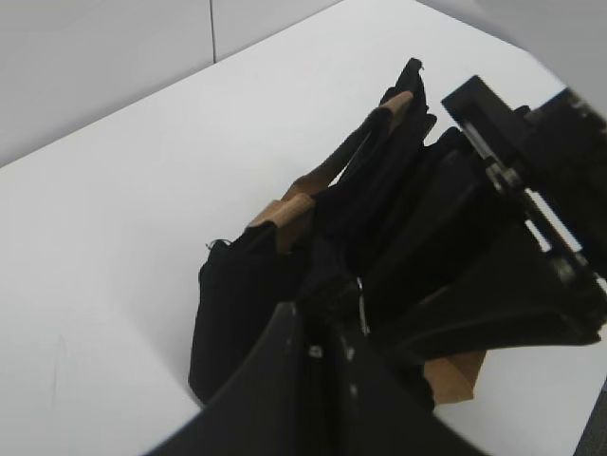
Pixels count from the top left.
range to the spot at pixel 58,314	399 millimetres
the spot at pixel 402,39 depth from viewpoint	737 millimetres
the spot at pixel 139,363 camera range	376 millimetres
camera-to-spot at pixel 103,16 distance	503 millimetres
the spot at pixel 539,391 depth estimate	381 millimetres
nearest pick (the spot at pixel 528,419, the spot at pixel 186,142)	The spot at pixel 528,419
